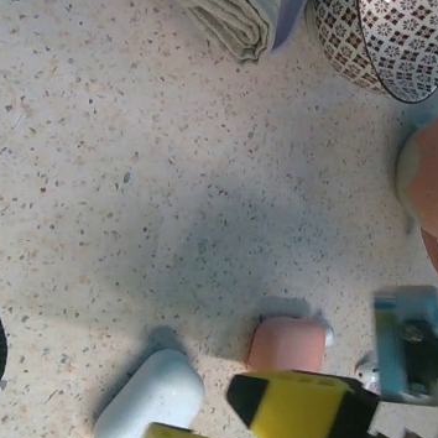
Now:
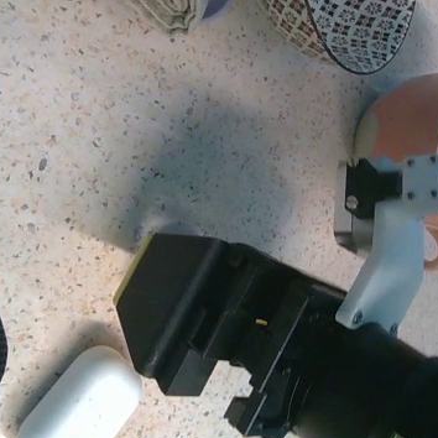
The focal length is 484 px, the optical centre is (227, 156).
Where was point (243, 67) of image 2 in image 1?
[297, 96]
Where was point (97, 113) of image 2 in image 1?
[173, 133]
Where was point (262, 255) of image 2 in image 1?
moved
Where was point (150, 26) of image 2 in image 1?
[220, 57]
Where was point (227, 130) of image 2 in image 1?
[282, 154]
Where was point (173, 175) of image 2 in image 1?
[235, 193]
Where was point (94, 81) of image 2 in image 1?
[172, 105]
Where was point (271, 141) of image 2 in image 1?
[321, 166]
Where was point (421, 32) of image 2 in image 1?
out of view
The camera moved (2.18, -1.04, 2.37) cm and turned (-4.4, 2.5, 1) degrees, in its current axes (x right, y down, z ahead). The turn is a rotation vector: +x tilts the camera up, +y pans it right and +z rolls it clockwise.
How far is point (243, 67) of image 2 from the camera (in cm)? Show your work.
In image 1: (297, 96)
Lens distortion: small
Without the rotation = (297, 96) rotated by (4.4, -2.5, -1) degrees = (275, 57)
Parallax in x = 275 − 243 = 32 px
Pixels from centre = 275 − 227 = 48 px
Depth = (focal length × move right − pixels from centre × move ahead) ÷ parallax = (484 × 2.18 − 48 × 2.37) ÷ 32 = (1055.12 − 113.76) ÷ 32 = 941.36 ÷ 32 = 29.4 cm
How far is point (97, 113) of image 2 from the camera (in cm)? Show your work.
In image 1: (173, 133)
Lens distortion: small
Without the rotation = (173, 133) rotated by (4.4, -2.5, -1) degrees = (150, 96)
Parallax in x = 150 − 97 = 53 px
Pixels from centre = 150 − 227 = -77 px
Depth = (focal length × move right − pixels from centre × move ahead) ÷ parallax = (484 × 2.18 − (-77) × 2.37) ÷ 53 = (1055.12 − (-182.49)) ÷ 53 = 1237.61 ÷ 53 = 23.4 cm
